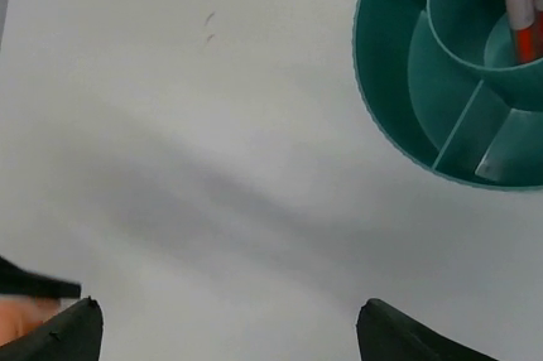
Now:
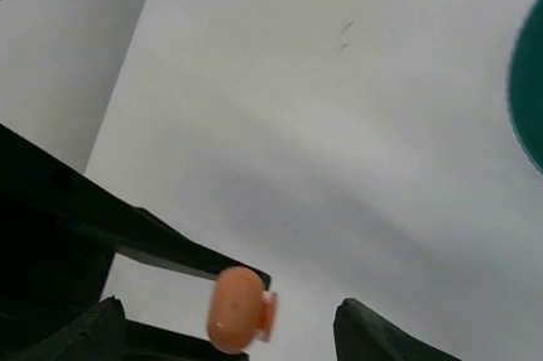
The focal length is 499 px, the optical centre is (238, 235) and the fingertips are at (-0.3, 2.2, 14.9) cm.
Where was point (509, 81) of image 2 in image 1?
[355, 58]
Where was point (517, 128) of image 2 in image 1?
[370, 106]
